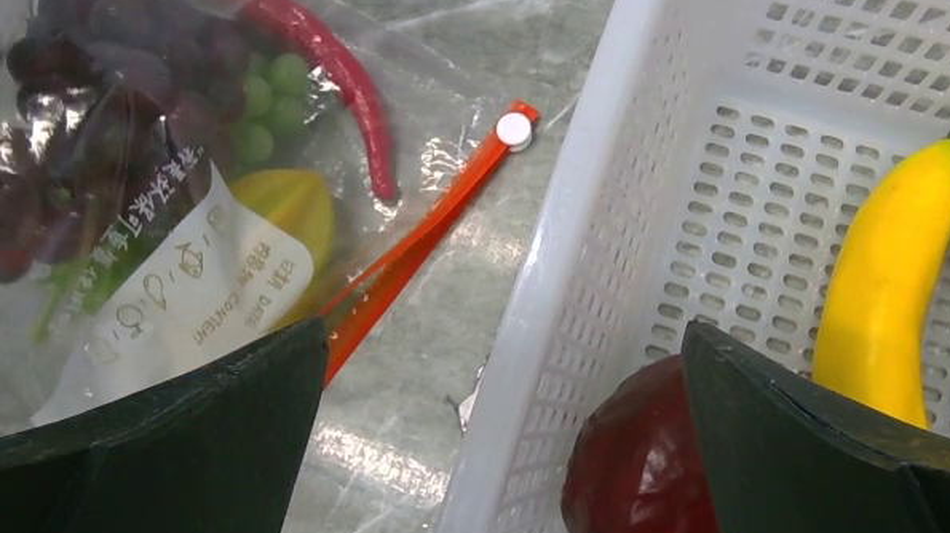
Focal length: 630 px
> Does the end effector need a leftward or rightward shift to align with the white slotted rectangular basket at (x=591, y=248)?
Right.
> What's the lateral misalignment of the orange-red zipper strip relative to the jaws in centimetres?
Left: 4.2 cm.
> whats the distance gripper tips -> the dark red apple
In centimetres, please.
8.3 cm.
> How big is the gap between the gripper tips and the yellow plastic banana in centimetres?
16.5 cm.
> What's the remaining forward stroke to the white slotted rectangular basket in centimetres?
4.4 cm.
